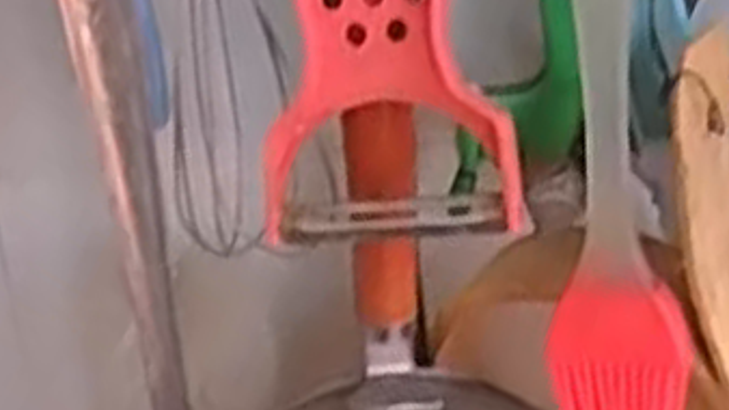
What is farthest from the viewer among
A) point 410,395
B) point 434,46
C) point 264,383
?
point 264,383

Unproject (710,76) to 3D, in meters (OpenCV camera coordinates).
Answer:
(0.075, -0.028, 0.322)

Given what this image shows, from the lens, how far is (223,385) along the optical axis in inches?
15.32

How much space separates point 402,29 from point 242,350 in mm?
119

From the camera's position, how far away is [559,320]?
33.8cm

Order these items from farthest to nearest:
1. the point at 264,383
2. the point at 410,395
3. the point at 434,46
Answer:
the point at 264,383 > the point at 410,395 > the point at 434,46

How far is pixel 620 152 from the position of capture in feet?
1.056

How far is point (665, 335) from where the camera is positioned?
33.0 cm

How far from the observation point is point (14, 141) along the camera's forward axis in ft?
1.384

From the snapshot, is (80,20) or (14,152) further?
(14,152)

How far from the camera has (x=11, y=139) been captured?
16.59 inches

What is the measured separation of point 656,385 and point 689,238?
0.110ft

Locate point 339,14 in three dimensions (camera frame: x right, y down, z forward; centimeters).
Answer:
(-0.5, -4.0, 31.2)

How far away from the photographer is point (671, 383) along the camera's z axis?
333 millimetres

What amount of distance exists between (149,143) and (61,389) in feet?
0.426

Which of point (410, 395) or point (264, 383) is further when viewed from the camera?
point (264, 383)

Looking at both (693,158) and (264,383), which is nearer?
(693,158)

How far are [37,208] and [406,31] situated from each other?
0.527 ft

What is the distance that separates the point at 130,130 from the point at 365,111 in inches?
2.15

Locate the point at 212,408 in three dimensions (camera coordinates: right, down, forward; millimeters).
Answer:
(-39, 52, 386)

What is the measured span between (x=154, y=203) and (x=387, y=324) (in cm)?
6.1

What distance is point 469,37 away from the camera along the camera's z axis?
1.354 ft

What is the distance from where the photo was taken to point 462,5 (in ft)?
1.342
